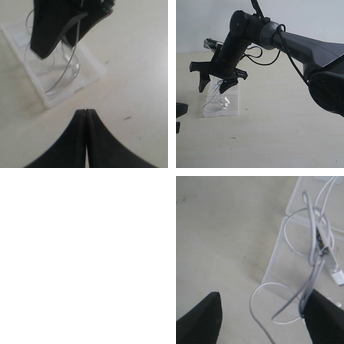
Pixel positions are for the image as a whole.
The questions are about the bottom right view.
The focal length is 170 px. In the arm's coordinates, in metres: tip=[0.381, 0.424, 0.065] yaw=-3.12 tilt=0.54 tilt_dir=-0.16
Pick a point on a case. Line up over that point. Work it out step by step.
Case: pixel (284, 250)
Going straight down, the gripper lands at: (298, 269)
Error right in the picture: about -0.018 m
Error up in the picture: about 0.017 m
Picture right, in the arm's axes = (cos(yaw), sin(yaw)) = (cos(-3.12), sin(-3.12)) = (-1.000, -0.022)
Picture up, in the arm's axes = (-sin(yaw), cos(yaw)) = (0.022, -1.000)
Move = error right * picture right + error up * picture up = -0.018 * (-1.000, -0.022) + 0.017 * (0.022, -1.000) = (0.018, -0.017) m
Goal = tip + move = (0.381, 0.424) + (0.018, -0.017) = (0.399, 0.407) m
Distance to move = sqrt(0.018^2 + (-0.017)^2) = 0.025 m
Lined up to begin with (within 0.02 m)? 0.025 >= 0.02, so no
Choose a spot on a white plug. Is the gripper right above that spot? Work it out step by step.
White plug: pixel (338, 278)
Going straight down, the gripper lands at: (298, 269)
Error right in the picture: about 0.039 m
Error up in the picture: about -0.002 m
Picture right, in the arm's axes = (cos(yaw), sin(yaw)) = (cos(-3.12), sin(-3.12)) = (-1.000, -0.022)
Picture up, in the arm's axes = (-sin(yaw), cos(yaw)) = (0.022, -1.000)
Move = error right * picture right + error up * picture up = 0.039 * (-1.000, -0.022) + (-0.002) * (0.022, -1.000) = (-0.039, 0.001) m
Goal = tip + move = (0.381, 0.424) + (-0.039, 0.001) = (0.342, 0.425) m
Distance to move = sqrt((-0.039)^2 + 0.001^2) = 0.039 m
Lined up (within 0.02 m)? 0.039 >= 0.02, so no
